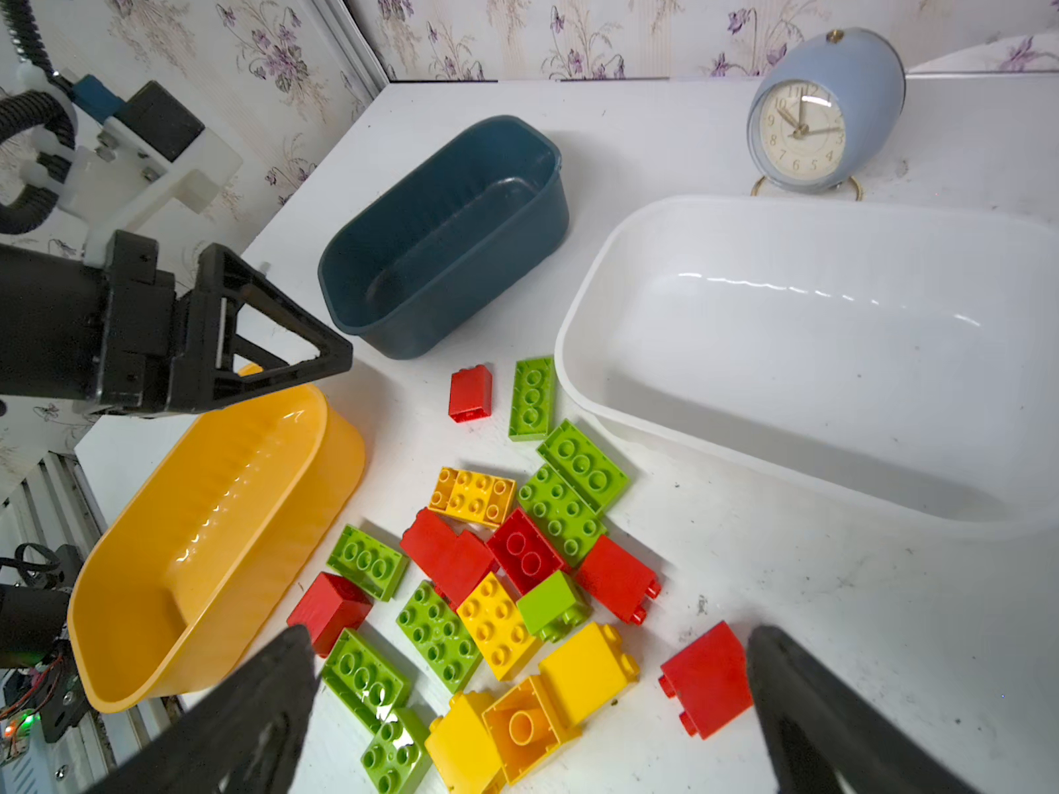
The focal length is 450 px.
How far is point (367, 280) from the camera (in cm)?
49.1
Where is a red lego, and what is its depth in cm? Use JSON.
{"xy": [705, 673], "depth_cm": 21.0}
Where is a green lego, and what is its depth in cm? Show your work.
Position in the image: (432, 626)
Edges: (411, 598), (471, 676)
Size in the image = √((471 - 411)² + (676 - 598)²) = 98 px
Real size ≈ 6.4 cm
Depth = focal length · real size / size in the image = 450 · 6.4 / 98 = 29.4 cm
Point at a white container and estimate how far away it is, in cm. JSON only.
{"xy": [886, 354], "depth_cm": 27.1}
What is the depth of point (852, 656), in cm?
21.7
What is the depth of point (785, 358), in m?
0.292
